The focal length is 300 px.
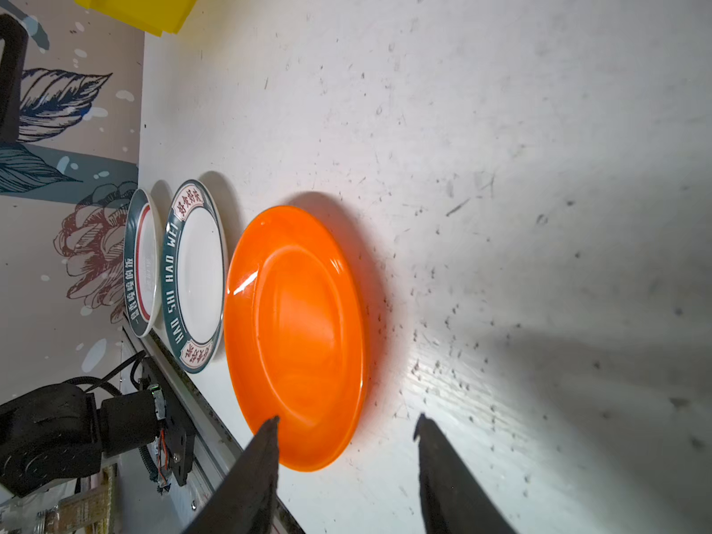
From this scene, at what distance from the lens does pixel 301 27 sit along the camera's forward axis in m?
0.200

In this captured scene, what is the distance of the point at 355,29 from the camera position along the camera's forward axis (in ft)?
0.546

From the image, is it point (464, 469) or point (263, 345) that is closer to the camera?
point (464, 469)

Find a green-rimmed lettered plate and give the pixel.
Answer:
(195, 273)

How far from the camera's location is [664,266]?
0.281ft

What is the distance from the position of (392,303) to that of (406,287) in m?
0.011

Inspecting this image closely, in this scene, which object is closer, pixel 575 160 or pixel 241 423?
pixel 575 160

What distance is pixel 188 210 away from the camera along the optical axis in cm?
32.1

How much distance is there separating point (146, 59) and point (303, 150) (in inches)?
19.38

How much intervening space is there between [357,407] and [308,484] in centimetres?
9.4

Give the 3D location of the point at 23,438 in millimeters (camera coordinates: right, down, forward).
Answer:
(-317, 153, 279)

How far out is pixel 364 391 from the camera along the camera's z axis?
0.143 metres

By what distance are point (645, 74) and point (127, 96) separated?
73.2cm

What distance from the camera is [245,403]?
0.217 metres

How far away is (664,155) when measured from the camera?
3.39 inches

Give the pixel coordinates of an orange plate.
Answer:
(297, 333)

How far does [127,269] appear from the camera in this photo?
485 mm

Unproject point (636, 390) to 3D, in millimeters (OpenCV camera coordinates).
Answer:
(82, 34, 90)

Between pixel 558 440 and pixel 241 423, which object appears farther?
pixel 241 423
